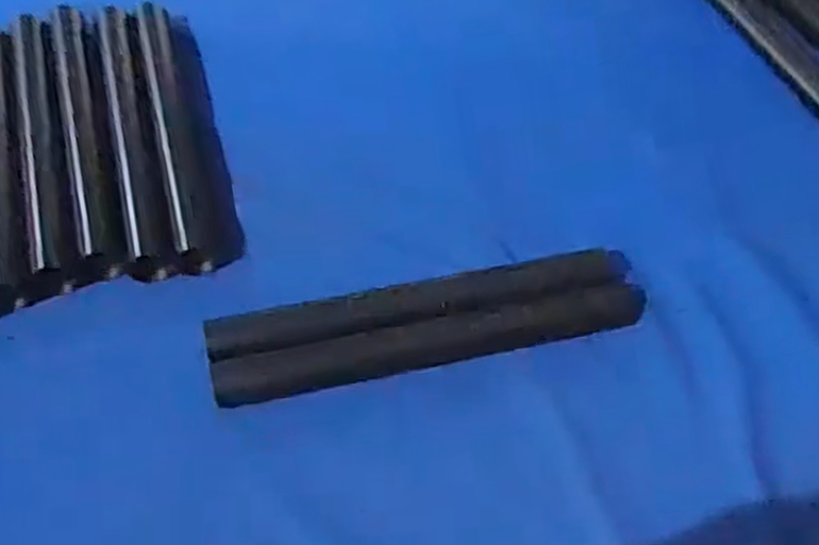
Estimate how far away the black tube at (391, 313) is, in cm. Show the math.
Edge pixels: (205, 343), (627, 261)
True span ≈ 23.2 cm
Span in the image = √((627 − 205)² + (343 − 261)²) = 430 px
Focal length ≈ 830 px
Depth = focal length × true span ÷ span in the image = 830 × 23.2 ÷ 430 = 44.8 cm
